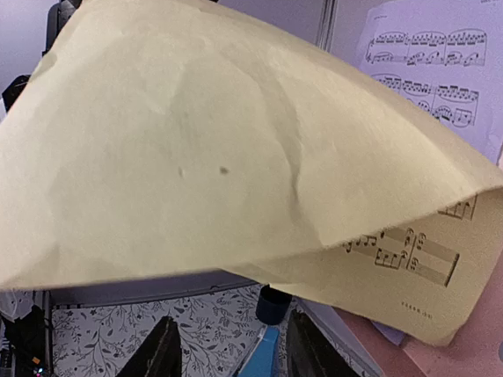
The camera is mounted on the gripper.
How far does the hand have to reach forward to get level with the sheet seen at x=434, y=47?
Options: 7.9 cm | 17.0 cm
17.0 cm
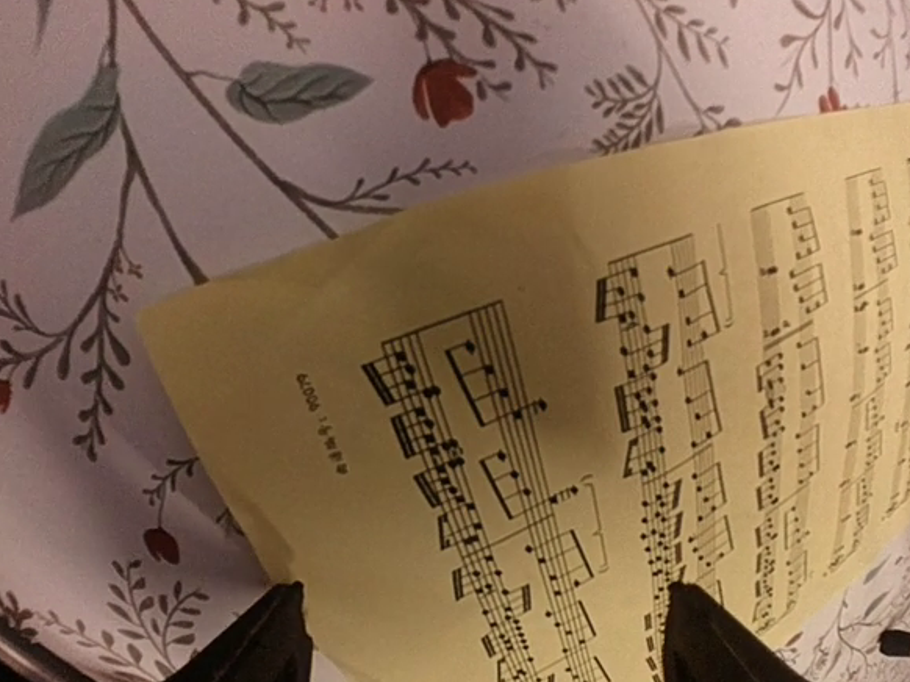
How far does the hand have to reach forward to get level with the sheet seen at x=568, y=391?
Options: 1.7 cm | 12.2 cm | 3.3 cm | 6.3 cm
3.3 cm
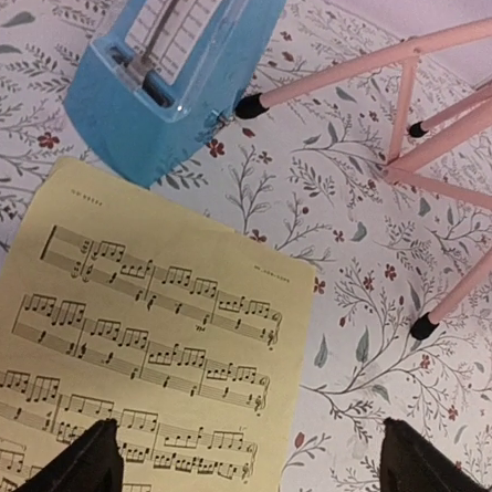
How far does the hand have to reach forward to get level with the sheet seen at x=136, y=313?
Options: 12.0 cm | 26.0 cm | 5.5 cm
12.0 cm
